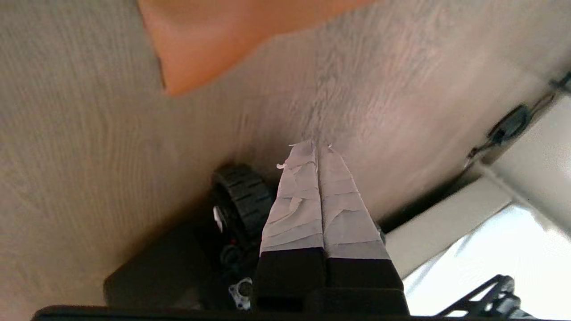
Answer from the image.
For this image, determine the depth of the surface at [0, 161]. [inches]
11.2
